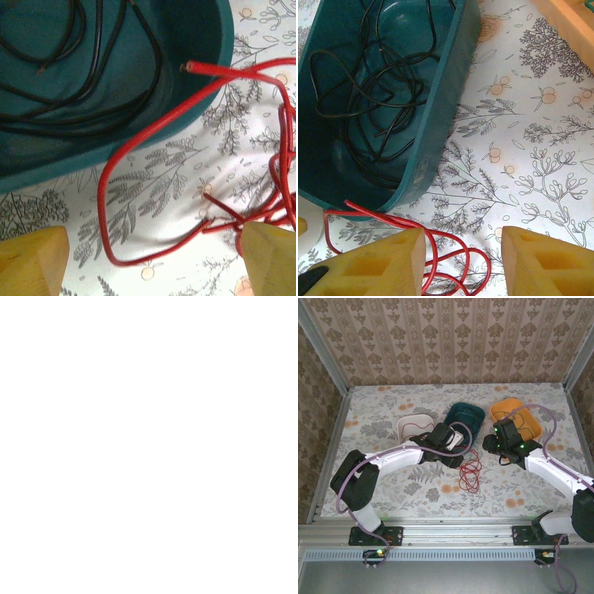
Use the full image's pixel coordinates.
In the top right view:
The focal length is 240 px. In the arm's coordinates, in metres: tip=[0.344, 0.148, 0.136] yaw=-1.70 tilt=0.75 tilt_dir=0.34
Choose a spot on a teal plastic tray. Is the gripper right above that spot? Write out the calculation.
Teal plastic tray: at (440, 117)
Where the gripper would land: (518, 217)
Offset right in the image ≈ -0.049 m
Offset up in the image ≈ 0.082 m
Image right, in the arm's axes = (cos(yaw), sin(yaw)) = (cos(-1.70), sin(-1.70)) = (-0.129, -0.992)
Image up, in the arm's axes = (-sin(yaw), cos(yaw)) = (0.992, -0.129)
Move = offset right · image right + offset up · image up = -0.049 · (-0.129, -0.992) + 0.082 · (0.992, -0.129) = (0.088, 0.038) m
Target = tip + move = (0.344, 0.148) + (0.088, 0.038) = (0.432, 0.186) m
Length of the move = √(0.088² + 0.038²) = 0.096 m
Lined up (within 0.02 m)? 0.096 ≥ 0.02, so no
